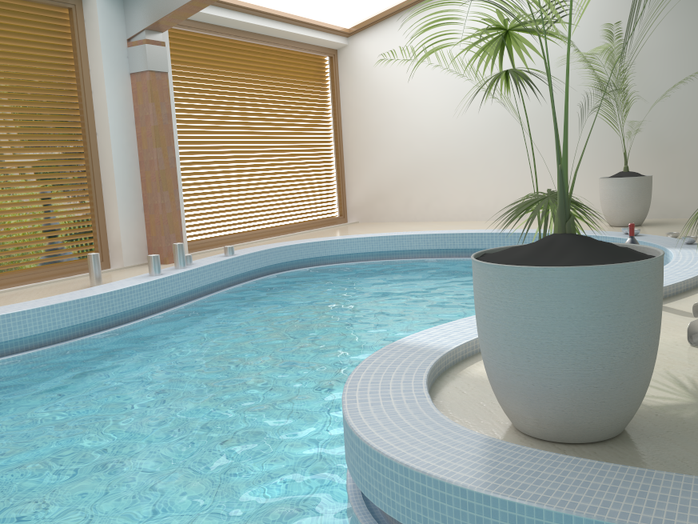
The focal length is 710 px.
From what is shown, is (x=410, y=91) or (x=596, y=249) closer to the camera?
(x=596, y=249)

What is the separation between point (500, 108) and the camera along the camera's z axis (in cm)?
1100

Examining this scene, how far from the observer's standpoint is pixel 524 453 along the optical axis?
2.22m

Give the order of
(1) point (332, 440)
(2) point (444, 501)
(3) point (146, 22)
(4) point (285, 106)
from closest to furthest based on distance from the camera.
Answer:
(2) point (444, 501) < (1) point (332, 440) < (3) point (146, 22) < (4) point (285, 106)

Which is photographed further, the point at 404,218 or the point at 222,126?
the point at 404,218

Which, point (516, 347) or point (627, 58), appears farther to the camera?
point (627, 58)

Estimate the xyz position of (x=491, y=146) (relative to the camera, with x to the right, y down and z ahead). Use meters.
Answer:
(2.23, -1.81, 11.15)

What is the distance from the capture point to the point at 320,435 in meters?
3.37

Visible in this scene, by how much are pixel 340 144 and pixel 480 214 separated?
281 centimetres

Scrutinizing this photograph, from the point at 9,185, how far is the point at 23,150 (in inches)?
16.1

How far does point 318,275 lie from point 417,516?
6.27m

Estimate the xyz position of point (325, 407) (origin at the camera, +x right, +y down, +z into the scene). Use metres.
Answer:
(-0.13, 0.77, 3.76)

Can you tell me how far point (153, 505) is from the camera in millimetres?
2753

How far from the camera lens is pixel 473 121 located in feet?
36.9

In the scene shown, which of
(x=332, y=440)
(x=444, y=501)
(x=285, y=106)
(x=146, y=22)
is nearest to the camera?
(x=444, y=501)

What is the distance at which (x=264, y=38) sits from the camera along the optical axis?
10.5 metres

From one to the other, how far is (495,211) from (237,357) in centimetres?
724

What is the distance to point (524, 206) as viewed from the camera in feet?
10.3

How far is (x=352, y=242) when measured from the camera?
30.3ft

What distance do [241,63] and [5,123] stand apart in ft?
13.1

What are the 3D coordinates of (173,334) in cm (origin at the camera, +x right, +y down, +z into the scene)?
(-141, 59, 570)

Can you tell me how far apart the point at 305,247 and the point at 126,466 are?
5960 mm

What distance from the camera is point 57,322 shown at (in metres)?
5.54
